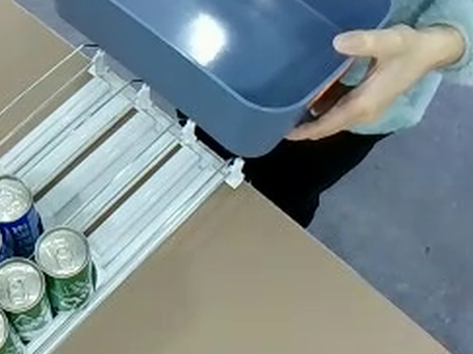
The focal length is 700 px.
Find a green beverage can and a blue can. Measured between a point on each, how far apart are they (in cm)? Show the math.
Green beverage can: pixel (16, 283), depth ~ 63.3 cm
Blue can: pixel (8, 207), depth ~ 66.1 cm
Difference in the image plane ~ 7.1 cm
Depth difference = 66.1 - 63.3 = 2.8 cm
Total distance = sqrt(difference in the image plane**2 + depth difference**2) = sqrt(7.1**2 + 2.8**2) = 7.6 cm
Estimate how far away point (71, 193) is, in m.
0.819
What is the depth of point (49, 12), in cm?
201.1
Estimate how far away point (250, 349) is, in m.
0.757
